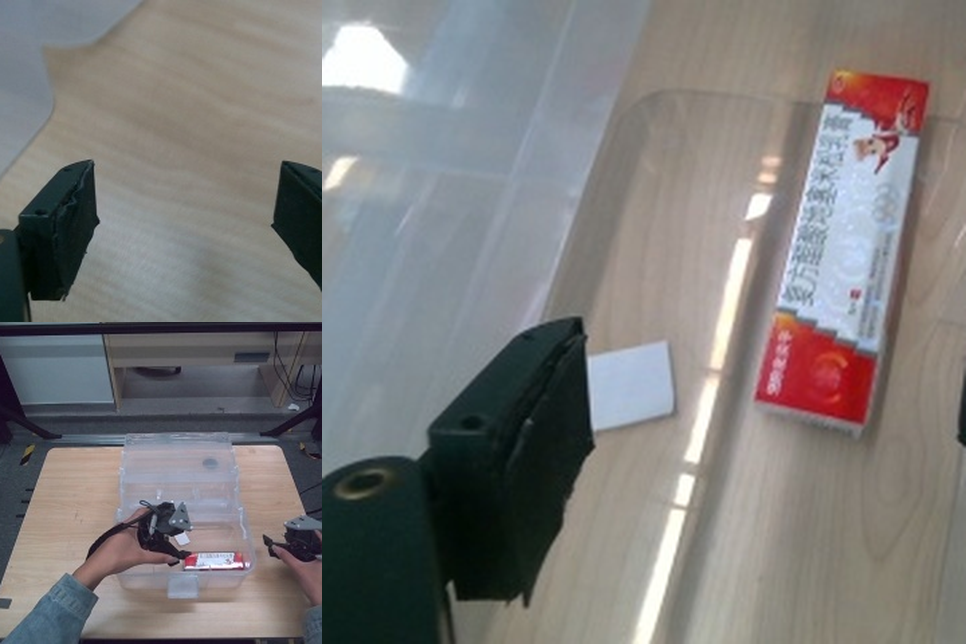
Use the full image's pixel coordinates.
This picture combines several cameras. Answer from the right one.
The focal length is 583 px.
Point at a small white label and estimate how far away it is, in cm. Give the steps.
Location: (629, 387)
Opposite edges: (623, 351), (637, 422)
Apparent size = √((637 − 623)² + (422 − 351)²) = 72 px
True size ≈ 3.0 cm
Depth = focal length × true size ÷ apparent size = 583 × 3.0 ÷ 72 = 24.3 cm
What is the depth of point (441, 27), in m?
0.323
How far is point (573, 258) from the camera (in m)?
0.262
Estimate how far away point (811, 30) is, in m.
0.281
